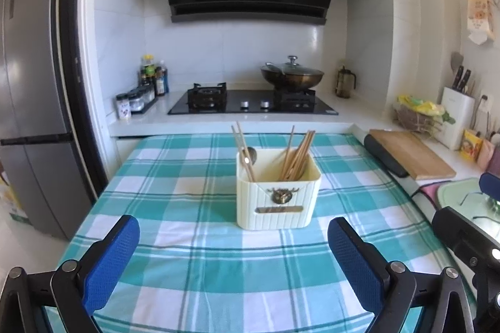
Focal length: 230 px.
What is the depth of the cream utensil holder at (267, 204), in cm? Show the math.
Physical size ≈ 15.3 cm
Edge pixels: (236, 189), (318, 189)
Size in pixels = 318 - 236 = 82 px
Depth = focal length · physical size / size in pixels = 230 · 15.3 / 82 = 42.9 cm
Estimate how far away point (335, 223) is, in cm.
10.0
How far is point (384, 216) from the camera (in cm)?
44.2
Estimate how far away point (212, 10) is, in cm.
102.6
